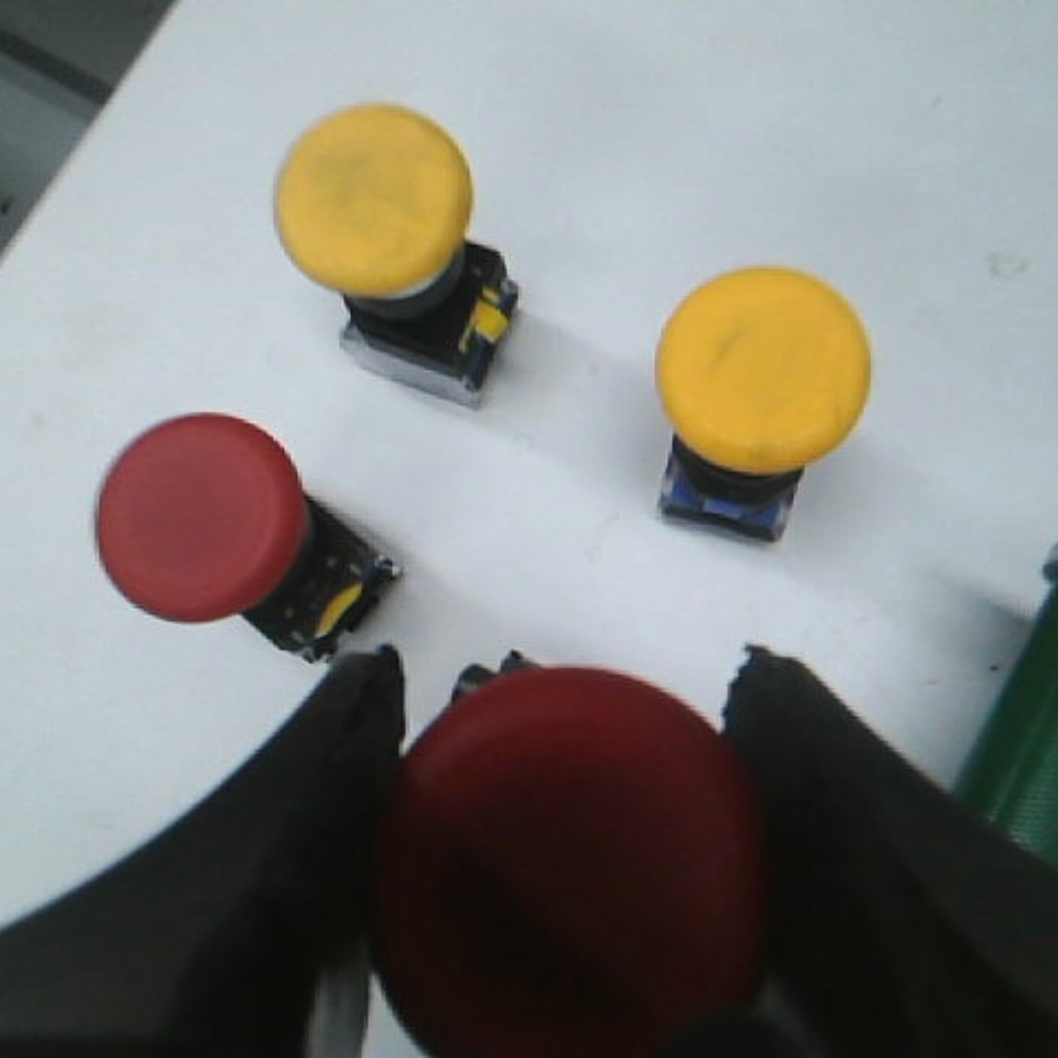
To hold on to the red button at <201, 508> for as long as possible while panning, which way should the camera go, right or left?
Left.
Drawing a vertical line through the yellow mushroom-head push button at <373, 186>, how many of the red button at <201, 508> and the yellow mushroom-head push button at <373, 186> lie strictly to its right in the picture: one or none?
None.
